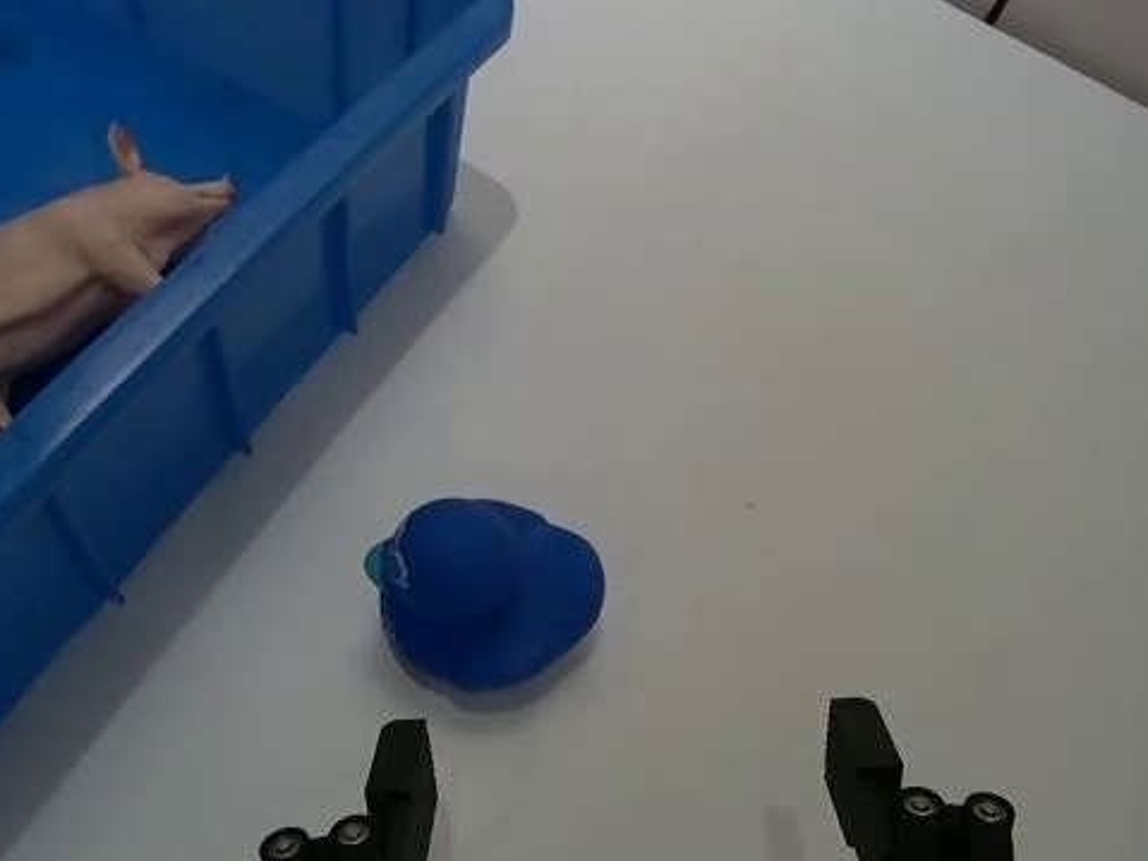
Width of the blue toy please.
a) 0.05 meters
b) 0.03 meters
a) 0.05 meters
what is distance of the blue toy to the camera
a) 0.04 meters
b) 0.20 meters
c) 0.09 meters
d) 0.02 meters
b) 0.20 meters
